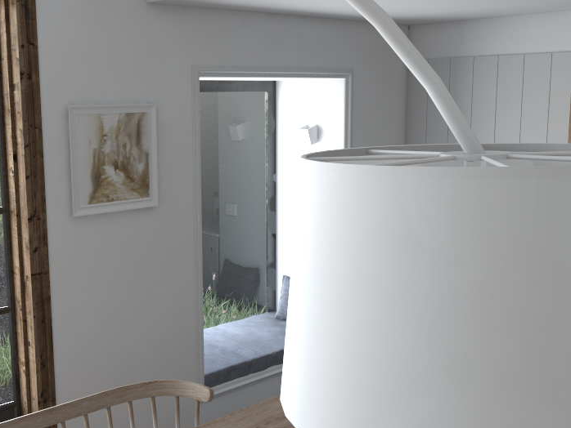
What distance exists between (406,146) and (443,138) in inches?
137

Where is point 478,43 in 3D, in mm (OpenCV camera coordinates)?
(1086, -967, 4163)

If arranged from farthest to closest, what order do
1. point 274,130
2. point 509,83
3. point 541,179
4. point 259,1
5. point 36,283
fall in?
1. point 274,130
2. point 509,83
3. point 259,1
4. point 36,283
5. point 541,179

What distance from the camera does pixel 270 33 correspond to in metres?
3.70

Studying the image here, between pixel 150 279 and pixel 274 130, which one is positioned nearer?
pixel 150 279

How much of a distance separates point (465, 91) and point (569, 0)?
3.12 feet

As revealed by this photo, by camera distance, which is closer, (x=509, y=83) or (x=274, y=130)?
(x=509, y=83)

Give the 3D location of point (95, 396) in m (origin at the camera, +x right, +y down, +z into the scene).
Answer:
(-0.60, 0.58, 2.26)

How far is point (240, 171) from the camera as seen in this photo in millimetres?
4456

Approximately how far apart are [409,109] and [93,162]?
221 centimetres

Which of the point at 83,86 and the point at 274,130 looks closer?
the point at 83,86

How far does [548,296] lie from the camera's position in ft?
2.10

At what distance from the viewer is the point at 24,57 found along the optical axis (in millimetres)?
2815

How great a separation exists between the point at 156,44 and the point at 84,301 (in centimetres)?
120

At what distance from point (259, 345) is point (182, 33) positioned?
180 cm

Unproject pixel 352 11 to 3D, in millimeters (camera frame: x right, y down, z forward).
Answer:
(337, -1025, 3679)

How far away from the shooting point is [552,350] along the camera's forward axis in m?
0.64

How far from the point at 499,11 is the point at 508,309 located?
135 inches

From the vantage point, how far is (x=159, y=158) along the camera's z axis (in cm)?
332

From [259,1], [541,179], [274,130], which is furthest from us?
[274,130]

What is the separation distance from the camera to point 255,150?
4.53m

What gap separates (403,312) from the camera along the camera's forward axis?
0.67 m

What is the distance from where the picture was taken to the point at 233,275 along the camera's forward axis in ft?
14.8
